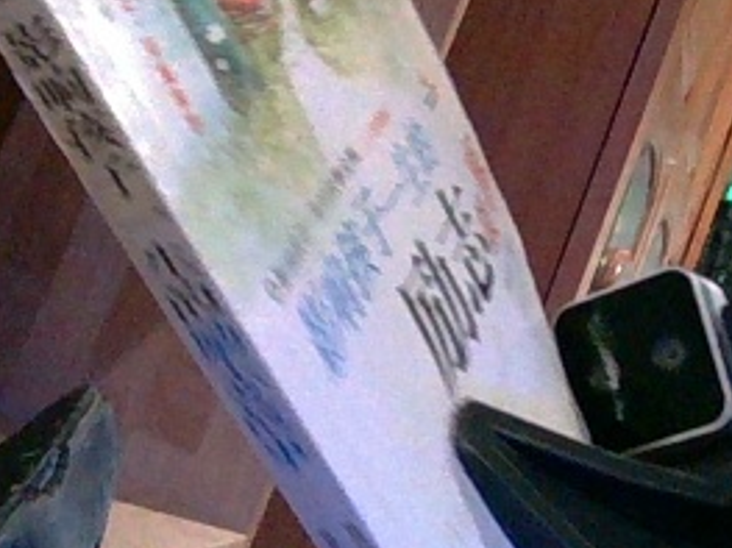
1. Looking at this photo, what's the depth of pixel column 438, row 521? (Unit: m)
about 0.183 metres
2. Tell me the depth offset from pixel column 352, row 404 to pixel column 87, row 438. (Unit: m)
about -0.072 metres
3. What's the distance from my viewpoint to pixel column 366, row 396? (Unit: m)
about 0.176 metres
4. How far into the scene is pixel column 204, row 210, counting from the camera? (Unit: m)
about 0.151 metres
